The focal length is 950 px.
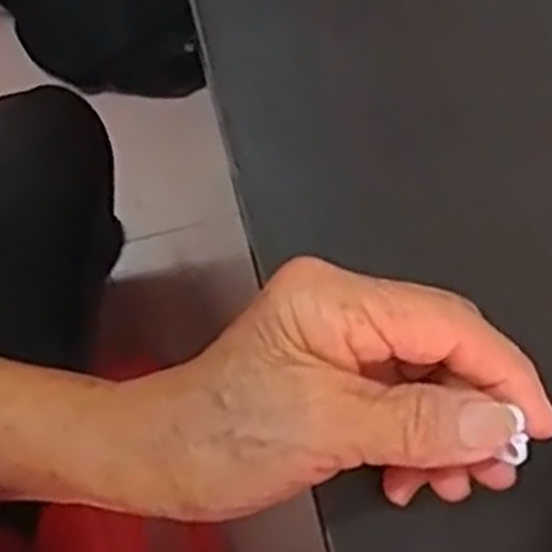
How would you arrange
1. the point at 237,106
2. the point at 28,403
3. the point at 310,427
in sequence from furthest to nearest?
the point at 237,106 > the point at 28,403 > the point at 310,427

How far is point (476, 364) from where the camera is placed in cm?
26.8

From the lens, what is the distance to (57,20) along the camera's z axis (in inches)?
42.63

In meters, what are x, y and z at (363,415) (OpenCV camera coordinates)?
(0.024, 0.038, 0.260)

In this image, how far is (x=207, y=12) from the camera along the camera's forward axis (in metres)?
0.34

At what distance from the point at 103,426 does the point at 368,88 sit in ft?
0.52

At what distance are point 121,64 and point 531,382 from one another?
0.92 metres

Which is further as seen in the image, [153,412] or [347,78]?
[347,78]

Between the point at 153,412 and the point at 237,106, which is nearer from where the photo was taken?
the point at 153,412

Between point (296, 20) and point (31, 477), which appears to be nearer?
point (31, 477)

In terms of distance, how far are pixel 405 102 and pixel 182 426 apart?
0.503 feet

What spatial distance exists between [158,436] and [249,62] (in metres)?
0.14

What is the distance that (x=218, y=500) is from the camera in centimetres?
27.0

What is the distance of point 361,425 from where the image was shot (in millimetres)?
260

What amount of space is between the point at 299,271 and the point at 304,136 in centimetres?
8.8

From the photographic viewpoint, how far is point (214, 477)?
266mm

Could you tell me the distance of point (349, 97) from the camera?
0.35 meters

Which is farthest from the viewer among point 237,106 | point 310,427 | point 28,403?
point 237,106

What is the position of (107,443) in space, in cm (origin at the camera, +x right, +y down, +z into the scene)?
(-4.8, 4.8, 27.7)

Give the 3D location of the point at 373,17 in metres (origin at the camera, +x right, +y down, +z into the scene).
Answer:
(0.037, -0.098, 0.353)

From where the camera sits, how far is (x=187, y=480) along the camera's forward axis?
26.8 cm

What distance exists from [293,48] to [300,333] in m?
0.13

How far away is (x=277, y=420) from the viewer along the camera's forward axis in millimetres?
258
